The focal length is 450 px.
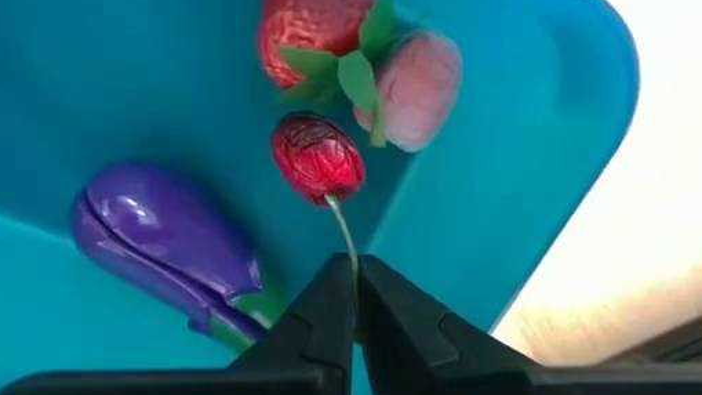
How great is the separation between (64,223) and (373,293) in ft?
0.385

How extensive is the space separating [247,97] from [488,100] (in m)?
0.072

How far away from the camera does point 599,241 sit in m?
0.160

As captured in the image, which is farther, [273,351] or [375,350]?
[375,350]

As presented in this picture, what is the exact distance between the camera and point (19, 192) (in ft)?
0.463

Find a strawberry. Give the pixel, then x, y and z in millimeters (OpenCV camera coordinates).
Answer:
(309, 11), at (-9, -40, 96)

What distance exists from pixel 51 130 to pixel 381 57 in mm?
107

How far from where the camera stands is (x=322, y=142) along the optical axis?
10.3 centimetres

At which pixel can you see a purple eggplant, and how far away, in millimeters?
(166, 247), 118 millimeters

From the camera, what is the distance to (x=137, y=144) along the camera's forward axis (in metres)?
0.138

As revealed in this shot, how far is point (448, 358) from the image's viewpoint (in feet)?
0.205

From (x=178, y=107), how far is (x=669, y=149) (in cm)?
15.6

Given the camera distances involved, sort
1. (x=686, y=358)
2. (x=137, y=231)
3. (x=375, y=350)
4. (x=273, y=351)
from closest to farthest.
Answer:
(x=273, y=351) → (x=375, y=350) → (x=137, y=231) → (x=686, y=358)

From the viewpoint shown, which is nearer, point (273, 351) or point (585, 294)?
point (273, 351)

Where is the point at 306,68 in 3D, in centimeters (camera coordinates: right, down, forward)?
(-1.0, -2.9, 9.9)

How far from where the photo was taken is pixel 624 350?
0.177 meters

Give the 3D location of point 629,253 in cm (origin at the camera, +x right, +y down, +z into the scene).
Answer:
(9.7, 1.9, 16.2)

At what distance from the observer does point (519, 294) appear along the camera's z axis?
0.165 m

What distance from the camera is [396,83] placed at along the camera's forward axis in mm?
98
